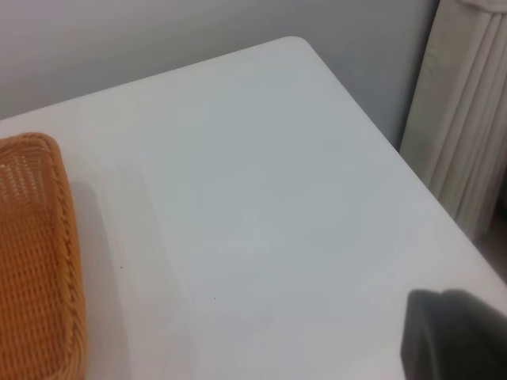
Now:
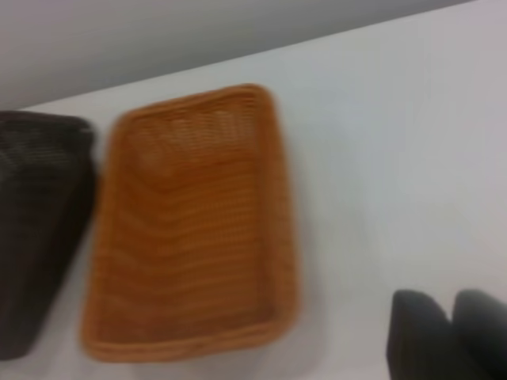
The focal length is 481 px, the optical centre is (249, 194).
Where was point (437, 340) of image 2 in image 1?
on the gripper
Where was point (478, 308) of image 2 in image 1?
on the gripper
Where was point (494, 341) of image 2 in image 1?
on the gripper
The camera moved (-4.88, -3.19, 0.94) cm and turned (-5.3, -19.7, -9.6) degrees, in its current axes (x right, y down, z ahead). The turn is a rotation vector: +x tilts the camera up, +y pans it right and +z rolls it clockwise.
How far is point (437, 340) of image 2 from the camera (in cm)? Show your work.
Match in image 1: it moves with the camera, so can't triangulate
Estimated depth ≈ 9.7 cm
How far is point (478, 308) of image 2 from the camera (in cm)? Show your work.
Match in image 1: it moves with the camera, so can't triangulate
Estimated depth ≈ 11.5 cm
